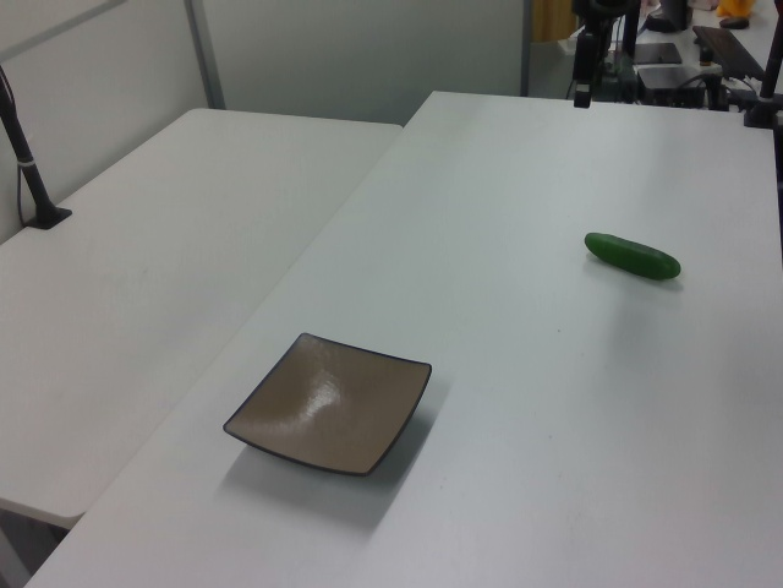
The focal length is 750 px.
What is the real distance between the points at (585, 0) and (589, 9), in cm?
1.2
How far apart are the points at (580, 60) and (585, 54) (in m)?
0.01
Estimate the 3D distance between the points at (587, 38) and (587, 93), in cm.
8.2
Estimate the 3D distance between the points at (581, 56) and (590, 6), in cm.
6.4
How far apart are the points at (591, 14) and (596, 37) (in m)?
0.04
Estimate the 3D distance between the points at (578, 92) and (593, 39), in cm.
7.8
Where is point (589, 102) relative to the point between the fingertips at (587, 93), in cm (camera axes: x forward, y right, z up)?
-4.4, -1.0, -2.4
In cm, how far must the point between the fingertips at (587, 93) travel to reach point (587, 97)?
5.2
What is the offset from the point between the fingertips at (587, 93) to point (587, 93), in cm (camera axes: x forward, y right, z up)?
-5.0, -1.3, -1.3
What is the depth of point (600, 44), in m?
1.00
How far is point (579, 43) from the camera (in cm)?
96.9
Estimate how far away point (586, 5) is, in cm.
97.0
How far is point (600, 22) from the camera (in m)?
0.97
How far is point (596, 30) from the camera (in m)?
0.98
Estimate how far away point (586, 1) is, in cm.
96.8
